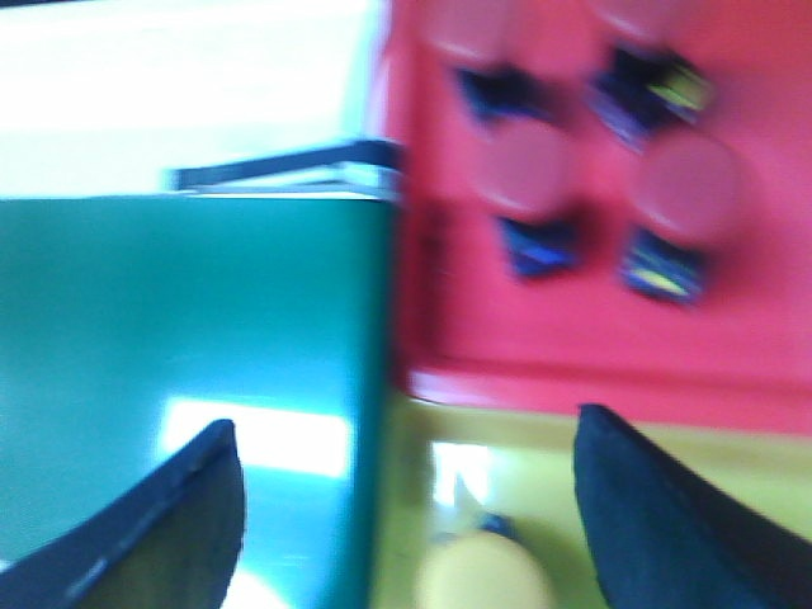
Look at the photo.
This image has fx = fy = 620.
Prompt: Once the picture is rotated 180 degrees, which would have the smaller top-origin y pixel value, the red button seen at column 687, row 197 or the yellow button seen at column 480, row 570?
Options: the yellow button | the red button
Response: the yellow button

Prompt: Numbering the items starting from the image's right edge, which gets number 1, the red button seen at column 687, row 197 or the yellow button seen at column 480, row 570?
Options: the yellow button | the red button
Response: the red button

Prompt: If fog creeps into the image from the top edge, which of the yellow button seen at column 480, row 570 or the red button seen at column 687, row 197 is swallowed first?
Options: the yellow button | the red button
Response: the red button

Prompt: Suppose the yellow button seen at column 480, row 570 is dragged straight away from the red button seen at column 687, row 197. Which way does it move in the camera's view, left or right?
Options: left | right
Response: left

